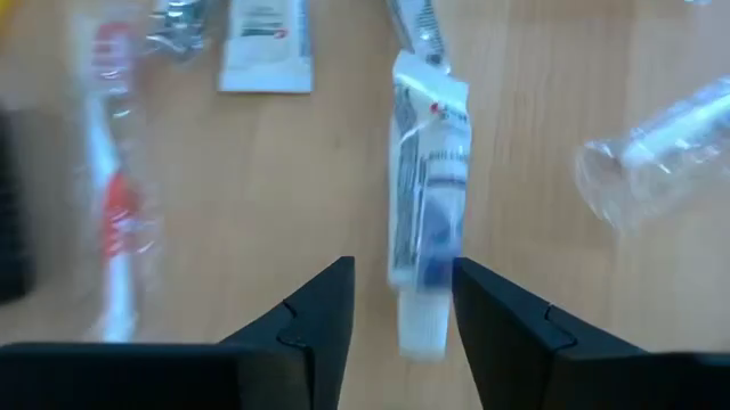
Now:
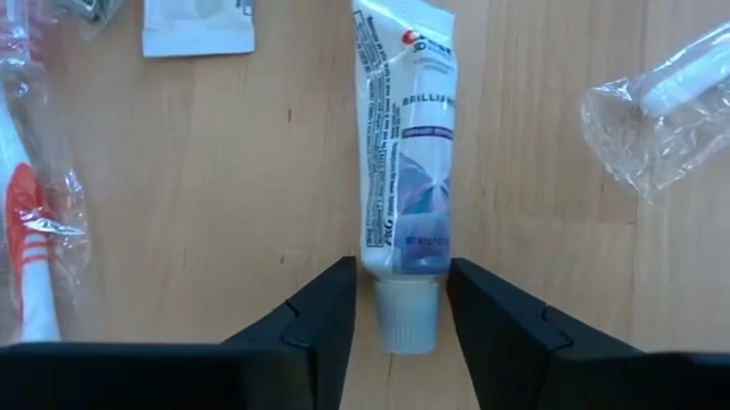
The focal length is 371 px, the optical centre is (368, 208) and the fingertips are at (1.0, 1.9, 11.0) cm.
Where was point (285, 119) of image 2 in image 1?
[333, 151]
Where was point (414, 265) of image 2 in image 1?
[433, 283]
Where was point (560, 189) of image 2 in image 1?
[553, 224]
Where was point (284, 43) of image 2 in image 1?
[336, 90]
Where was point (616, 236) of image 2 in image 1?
[597, 260]
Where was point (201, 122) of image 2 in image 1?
[264, 146]
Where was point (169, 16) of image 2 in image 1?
[245, 59]
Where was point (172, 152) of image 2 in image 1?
[238, 170]
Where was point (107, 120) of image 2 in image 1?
[186, 140]
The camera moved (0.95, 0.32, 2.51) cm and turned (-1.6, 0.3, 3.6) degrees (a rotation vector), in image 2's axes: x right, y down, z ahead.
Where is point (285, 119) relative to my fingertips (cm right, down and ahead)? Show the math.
In image 1: (333, 151)
Lens distortion: small
With the camera's turn undone = (333, 151) rotated by (1.6, -0.3, -3.6) degrees = (327, 143)
Parallax in x = 327 - 285 = 42 px
Pixels from centre = 327 - 368 = -41 px
Depth = (focal length * move right - pixels from centre * move ahead) / parallax = (371 * 0.95 - (-41) * 2.51) / 42 = (352.45 - (-102.91)) / 42 = 455.36 / 42 = 10.8 cm
Right of the camera = (x - centre x) * depth / focal length = (285 - 368) * 10.8 / 371 = -2.4 cm
Down from the camera = (y - centre y) * depth / focal length = (119 - 208) * 10.8 / 371 = -2.6 cm
Offset = (right, down, depth) - fingertips = (-2.4, -2.6, 10.8) - (1.0, 1.9, 11.0) = (-3.4, -4.5, -0.2) cm
If I closed now, would that point be between the fingertips? no
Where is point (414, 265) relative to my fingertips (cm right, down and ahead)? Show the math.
In image 1: (433, 283)
Lens distortion: small
With the camera's turn undone = (433, 283) rotated by (1.6, -0.3, -3.6) degrees = (435, 268)
Parallax in x = 435 - 414 = 21 px
Pixels from centre = 435 - 368 = 67 px
Depth = (focal length * move right - pixels from centre * move ahead) / parallax = (371 * 0.95 - 67 * 2.51) / 21 = (352.45 - 168.17) / 21 = 184.28 / 21 = 8.8 cm
Right of the camera = (x - centre x) * depth / focal length = (414 - 368) * 8.8 / 371 = 1.1 cm
Down from the camera = (y - centre y) * depth / focal length = (265 - 208) * 8.8 / 371 = 1.4 cm
Offset = (right, down, depth) - fingertips = (1.1, 1.4, 8.8) - (1.0, 1.9, 11.0) = (0.1, -0.5, -2.2) cm
If I closed now, would that point be between the fingertips? maybe
